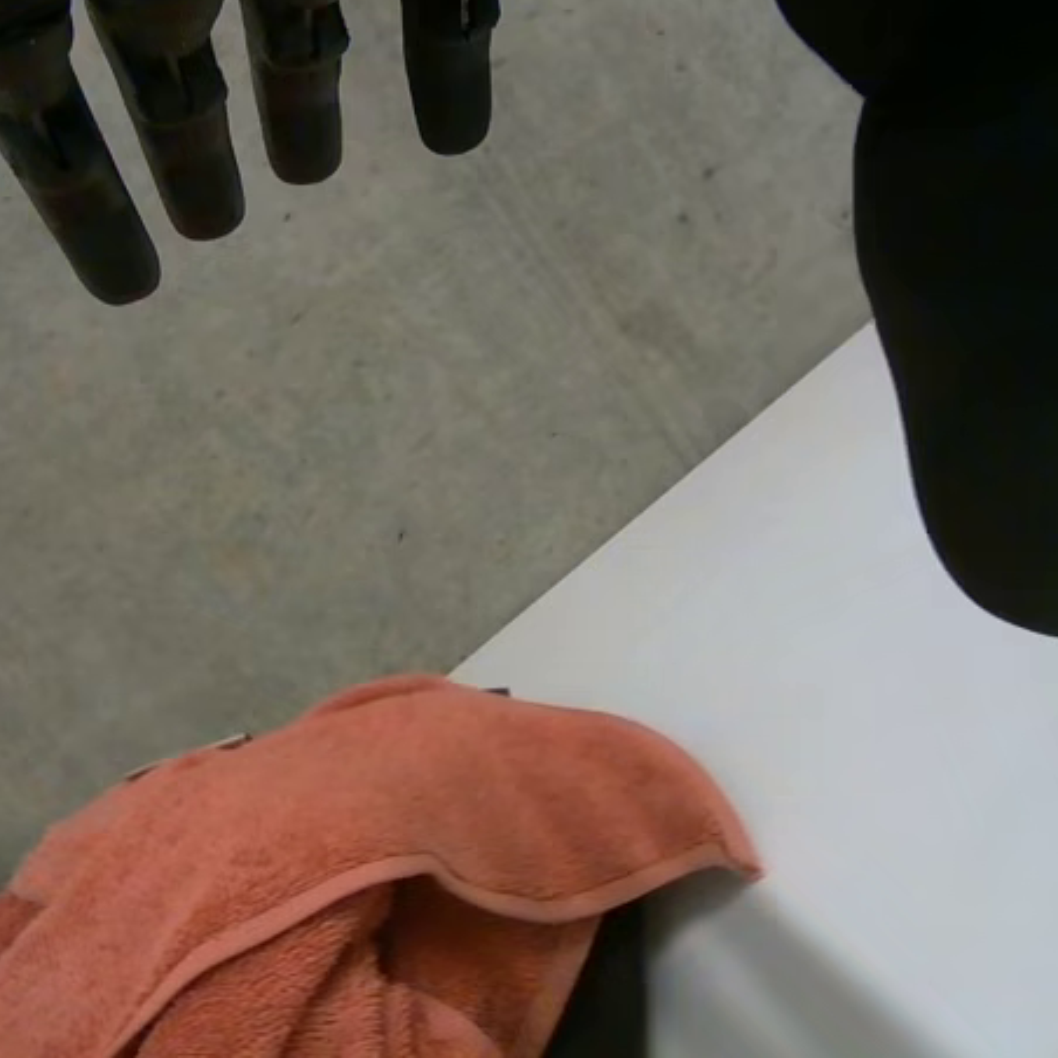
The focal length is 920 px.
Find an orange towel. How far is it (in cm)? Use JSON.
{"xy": [361, 874], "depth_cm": 25.7}
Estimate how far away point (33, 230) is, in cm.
58.2
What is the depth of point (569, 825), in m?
0.303
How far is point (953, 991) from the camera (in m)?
0.221
